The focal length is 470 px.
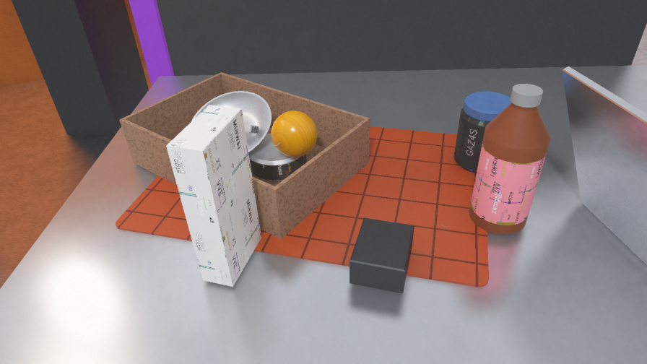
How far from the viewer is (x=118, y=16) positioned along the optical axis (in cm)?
214.8

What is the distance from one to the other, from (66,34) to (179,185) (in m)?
1.789

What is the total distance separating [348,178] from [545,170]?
28.4cm

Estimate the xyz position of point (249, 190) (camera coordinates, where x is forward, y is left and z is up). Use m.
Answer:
(0.518, 0.082, -0.009)

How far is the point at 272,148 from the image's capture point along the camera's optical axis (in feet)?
2.194

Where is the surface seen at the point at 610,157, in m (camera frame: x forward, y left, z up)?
(0.482, -0.295, 0.025)

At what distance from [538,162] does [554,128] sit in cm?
30.4

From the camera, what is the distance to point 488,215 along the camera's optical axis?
55.8 centimetres

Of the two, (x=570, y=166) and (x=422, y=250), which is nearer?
(x=422, y=250)

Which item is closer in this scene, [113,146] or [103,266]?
[103,266]

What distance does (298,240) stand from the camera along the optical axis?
1.863 feet

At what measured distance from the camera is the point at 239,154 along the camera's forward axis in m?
0.479

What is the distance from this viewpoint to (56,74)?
6.485ft

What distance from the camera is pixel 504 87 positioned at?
2.939 ft

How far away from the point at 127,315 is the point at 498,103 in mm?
520

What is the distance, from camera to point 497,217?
552 mm

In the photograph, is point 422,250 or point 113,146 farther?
point 113,146
